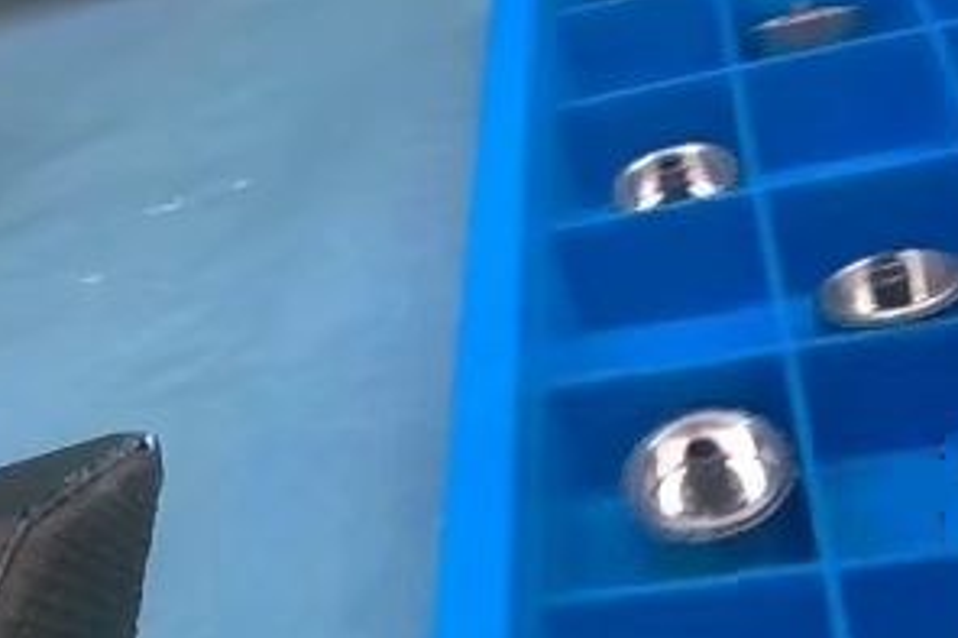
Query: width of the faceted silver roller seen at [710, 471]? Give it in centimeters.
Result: approx. 3.2 centimeters
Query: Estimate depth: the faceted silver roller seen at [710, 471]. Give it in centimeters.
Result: approx. 24.8 centimeters
